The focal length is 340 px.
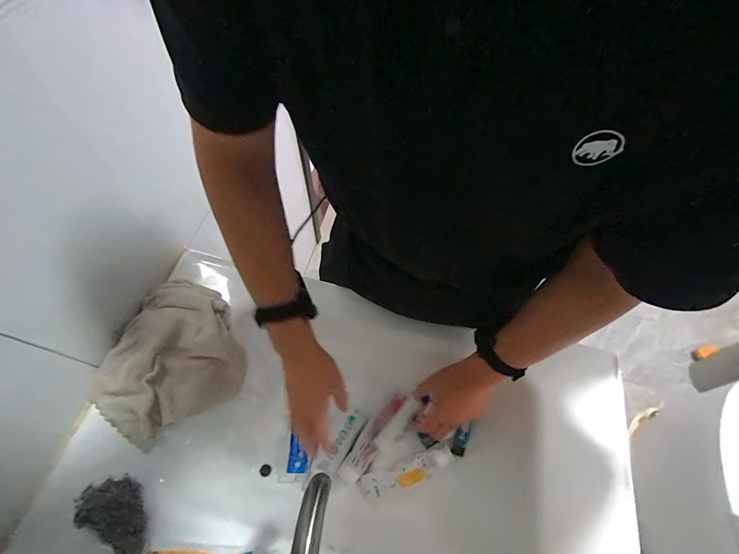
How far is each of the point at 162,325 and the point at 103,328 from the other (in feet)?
0.288

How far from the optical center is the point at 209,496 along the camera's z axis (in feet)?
1.692

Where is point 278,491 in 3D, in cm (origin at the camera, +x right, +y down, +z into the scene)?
(-15.6, 37.0, 57.7)

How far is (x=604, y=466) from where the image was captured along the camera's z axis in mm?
506

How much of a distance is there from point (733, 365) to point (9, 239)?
2.089 metres

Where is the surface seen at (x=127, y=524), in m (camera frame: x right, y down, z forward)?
(-0.314, 0.322, 0.435)

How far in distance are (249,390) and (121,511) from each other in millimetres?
228

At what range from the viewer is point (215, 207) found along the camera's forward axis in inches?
14.98

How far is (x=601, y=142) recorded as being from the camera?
0.639 ft

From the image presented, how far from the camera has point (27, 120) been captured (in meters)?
0.351

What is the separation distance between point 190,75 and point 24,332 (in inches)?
16.53

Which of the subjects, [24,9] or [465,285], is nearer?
[24,9]

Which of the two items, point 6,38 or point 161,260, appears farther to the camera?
point 161,260

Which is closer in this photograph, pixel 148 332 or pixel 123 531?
pixel 123 531

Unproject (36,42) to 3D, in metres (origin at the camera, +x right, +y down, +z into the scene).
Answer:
(-0.338, -0.238, 0.340)

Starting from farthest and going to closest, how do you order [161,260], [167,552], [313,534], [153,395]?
[161,260] → [153,395] → [167,552] → [313,534]

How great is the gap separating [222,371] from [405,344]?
387 mm

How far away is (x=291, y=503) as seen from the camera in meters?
0.573

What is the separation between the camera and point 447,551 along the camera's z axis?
0.519 m

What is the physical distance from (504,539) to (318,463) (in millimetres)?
310

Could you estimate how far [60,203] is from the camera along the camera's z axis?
0.421 metres

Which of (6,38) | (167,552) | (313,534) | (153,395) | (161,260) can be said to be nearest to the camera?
(313,534)

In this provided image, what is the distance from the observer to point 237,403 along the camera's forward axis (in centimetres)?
59.8
